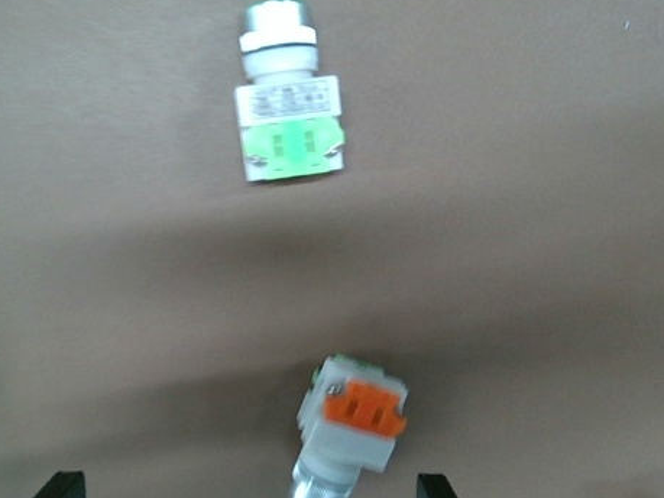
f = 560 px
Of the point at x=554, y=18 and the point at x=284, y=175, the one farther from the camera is the point at x=554, y=18.
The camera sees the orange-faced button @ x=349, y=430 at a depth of 230 mm.
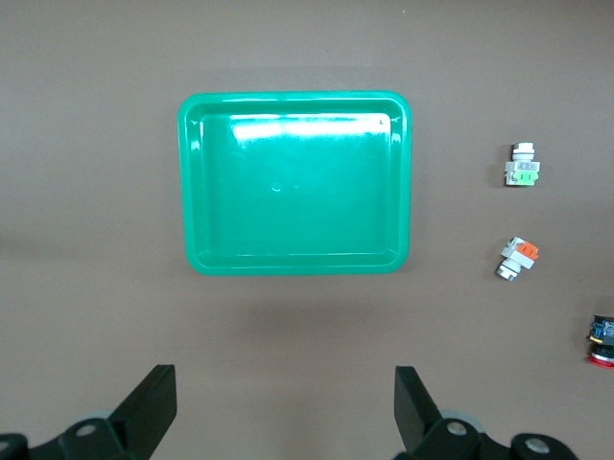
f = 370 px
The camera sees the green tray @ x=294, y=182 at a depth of 564 mm.
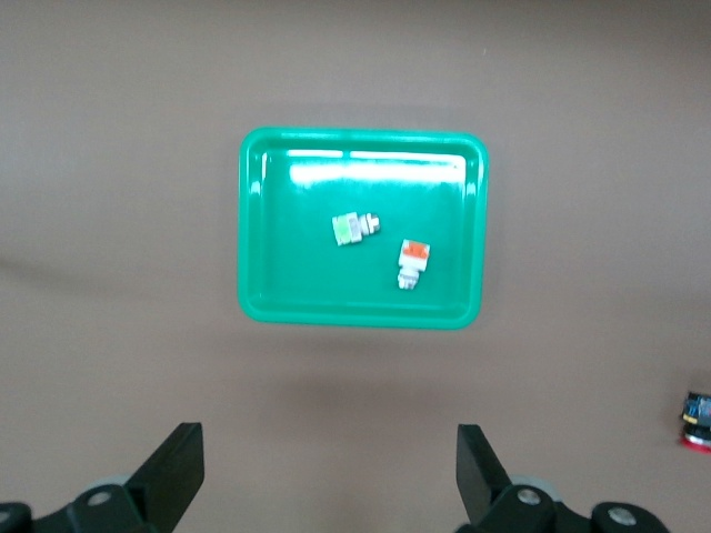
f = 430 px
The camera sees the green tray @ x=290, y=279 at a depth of 613 mm.
